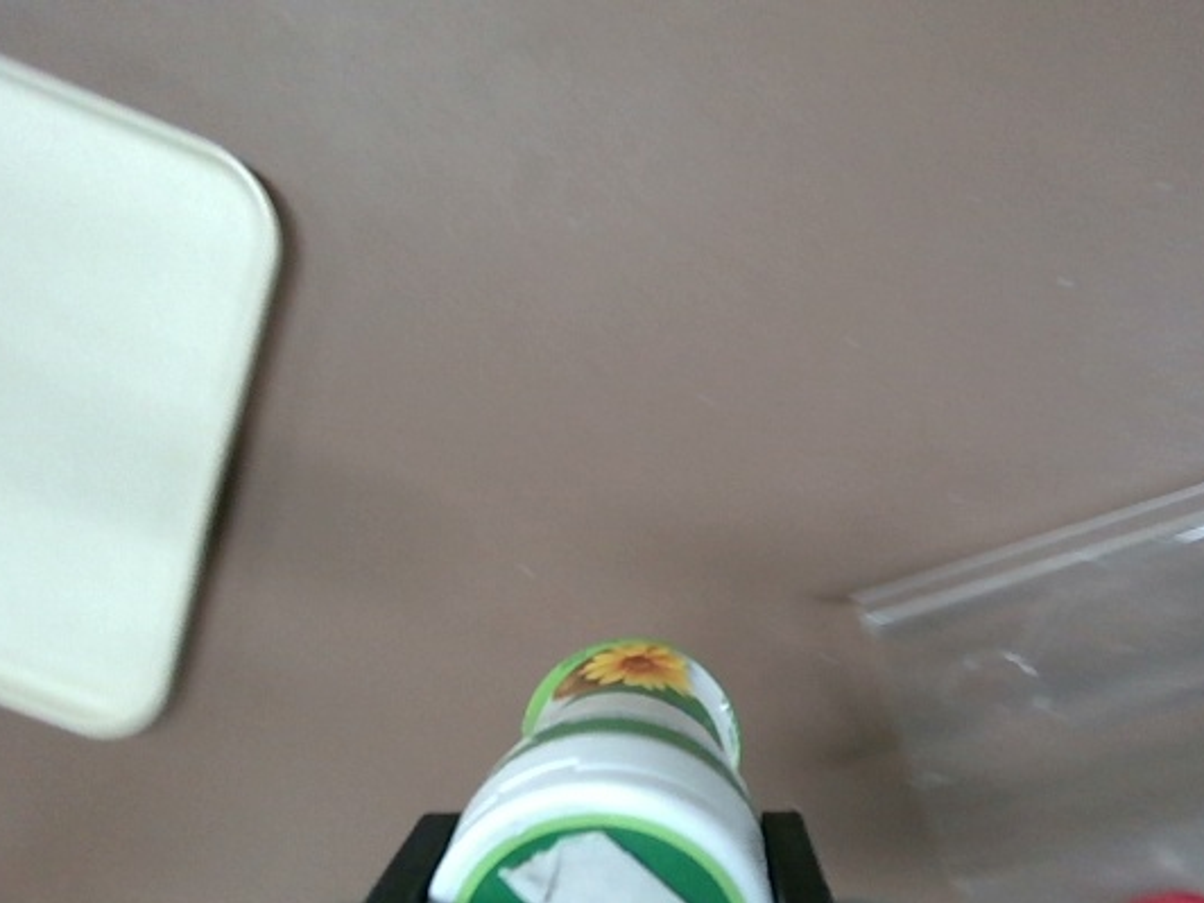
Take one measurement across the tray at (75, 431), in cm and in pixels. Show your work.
True span ≈ 27.6 cm
Opposite edges: (109, 102), (109, 738)
Apparent span = 738 - 102 = 636 px
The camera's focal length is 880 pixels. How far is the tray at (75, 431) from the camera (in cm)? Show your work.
Distance = focal length * true span / apparent span = 880 * 27.6 / 636 = 38.2 cm
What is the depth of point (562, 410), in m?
0.368
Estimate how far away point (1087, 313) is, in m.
0.350
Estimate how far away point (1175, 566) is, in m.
0.374
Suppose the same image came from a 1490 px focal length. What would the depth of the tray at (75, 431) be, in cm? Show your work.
Distance = focal length * true span / apparent span = 1490 * 27.6 / 636 = 64.7 cm
